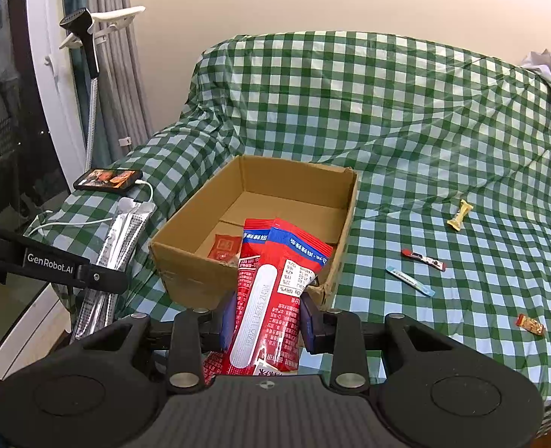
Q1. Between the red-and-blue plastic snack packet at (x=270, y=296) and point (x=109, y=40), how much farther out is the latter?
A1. 23.4 inches.

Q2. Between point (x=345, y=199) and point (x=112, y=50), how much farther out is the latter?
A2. 7.1 inches.

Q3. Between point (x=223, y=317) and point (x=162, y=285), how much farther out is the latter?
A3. 15.7 inches.

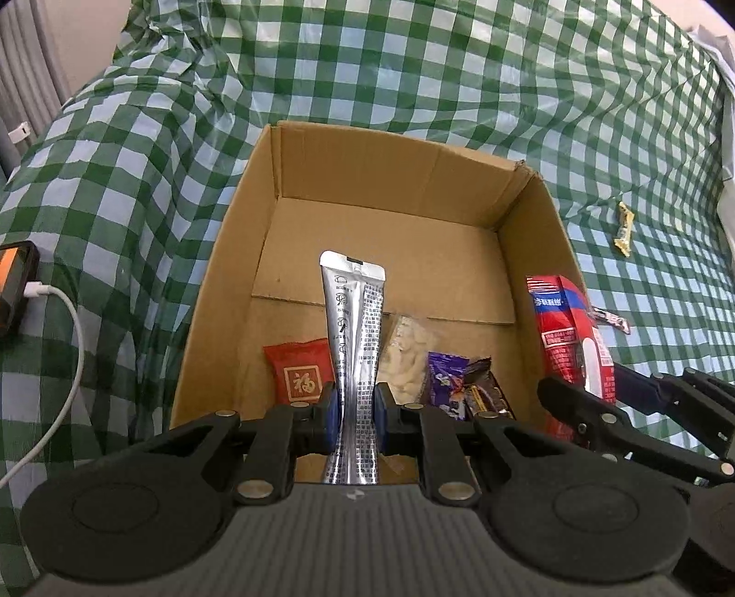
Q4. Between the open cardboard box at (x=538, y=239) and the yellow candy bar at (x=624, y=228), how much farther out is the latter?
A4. 5.4 inches.

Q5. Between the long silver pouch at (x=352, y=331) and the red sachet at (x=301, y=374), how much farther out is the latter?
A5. 4.3 inches.

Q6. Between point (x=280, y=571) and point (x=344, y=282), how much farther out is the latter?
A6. 4.7 inches.

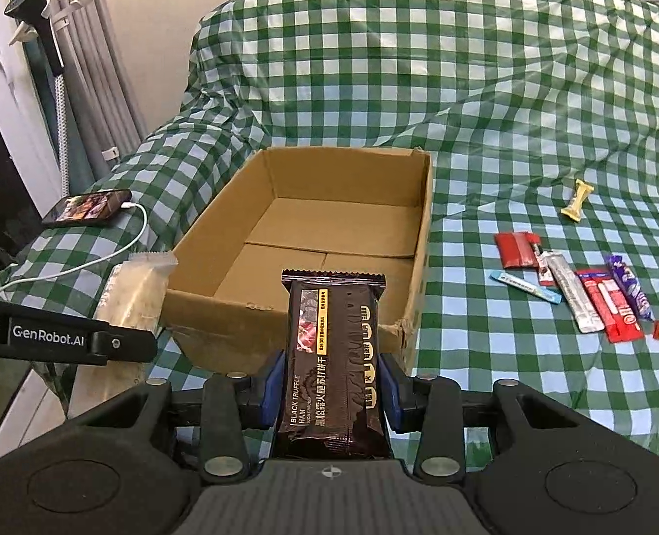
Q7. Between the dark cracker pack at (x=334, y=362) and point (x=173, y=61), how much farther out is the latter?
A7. 30.6 inches.

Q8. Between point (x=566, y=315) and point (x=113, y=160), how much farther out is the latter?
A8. 17.0 inches.

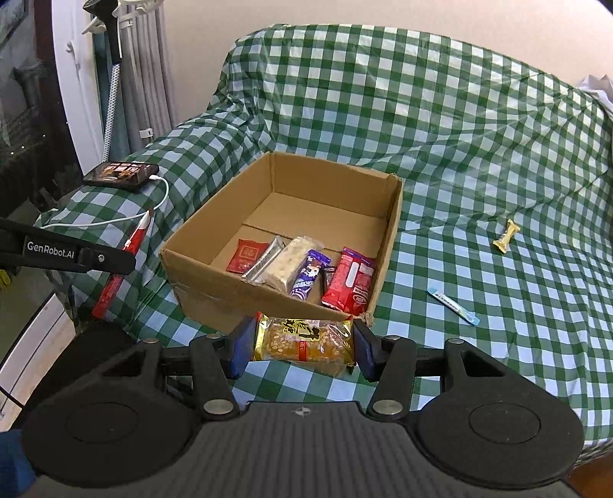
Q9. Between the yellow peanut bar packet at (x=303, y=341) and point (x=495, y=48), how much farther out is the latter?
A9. 15.3 inches.

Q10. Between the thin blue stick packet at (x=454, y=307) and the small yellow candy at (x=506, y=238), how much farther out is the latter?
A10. 4.0 inches.

